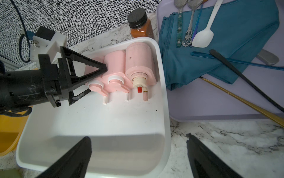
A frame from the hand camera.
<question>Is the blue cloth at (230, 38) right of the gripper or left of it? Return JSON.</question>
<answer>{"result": "right"}</answer>
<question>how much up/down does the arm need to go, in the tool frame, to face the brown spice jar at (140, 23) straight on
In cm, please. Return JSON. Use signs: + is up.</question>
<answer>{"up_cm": 10.5}</answer>
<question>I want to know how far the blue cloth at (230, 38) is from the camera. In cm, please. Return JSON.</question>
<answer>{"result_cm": 22.0}</answer>
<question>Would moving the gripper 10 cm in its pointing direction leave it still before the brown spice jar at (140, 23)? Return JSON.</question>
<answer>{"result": true}</answer>
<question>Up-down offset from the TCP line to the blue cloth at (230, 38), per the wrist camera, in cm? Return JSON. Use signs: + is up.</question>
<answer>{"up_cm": 7.8}</answer>
